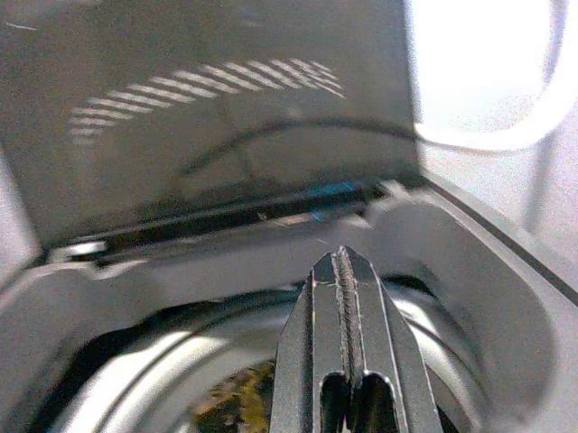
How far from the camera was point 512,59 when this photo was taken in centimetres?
48.5

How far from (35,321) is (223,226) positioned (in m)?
0.20

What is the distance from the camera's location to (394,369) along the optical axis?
2.65 inches

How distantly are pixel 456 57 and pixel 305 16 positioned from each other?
0.25 metres

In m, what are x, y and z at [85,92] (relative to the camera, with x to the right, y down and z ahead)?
(-0.196, -0.119, 0.354)

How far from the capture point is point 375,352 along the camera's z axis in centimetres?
7.0

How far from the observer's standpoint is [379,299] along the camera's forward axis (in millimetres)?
76

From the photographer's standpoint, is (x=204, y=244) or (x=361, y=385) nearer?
(x=361, y=385)

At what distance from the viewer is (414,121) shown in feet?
1.28

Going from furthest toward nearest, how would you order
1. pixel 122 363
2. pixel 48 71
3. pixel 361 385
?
pixel 122 363 → pixel 48 71 → pixel 361 385

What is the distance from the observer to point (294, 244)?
1.284 feet

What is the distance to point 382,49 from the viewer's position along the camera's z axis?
35.6 centimetres

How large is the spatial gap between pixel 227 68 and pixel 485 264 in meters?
0.31

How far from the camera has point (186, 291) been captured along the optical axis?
16.51 inches

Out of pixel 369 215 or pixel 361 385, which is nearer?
pixel 361 385

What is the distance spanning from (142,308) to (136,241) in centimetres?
8.4

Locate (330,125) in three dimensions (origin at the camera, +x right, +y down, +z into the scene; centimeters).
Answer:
(4.3, -9.4, 38.5)

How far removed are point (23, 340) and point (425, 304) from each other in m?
0.41

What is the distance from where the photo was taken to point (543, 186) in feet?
1.85

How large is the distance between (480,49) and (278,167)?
0.32 m

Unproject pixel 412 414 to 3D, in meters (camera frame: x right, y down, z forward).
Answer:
(0.022, 0.035, 0.063)

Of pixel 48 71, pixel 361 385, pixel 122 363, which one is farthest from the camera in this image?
pixel 122 363

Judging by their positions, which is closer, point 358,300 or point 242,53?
point 358,300
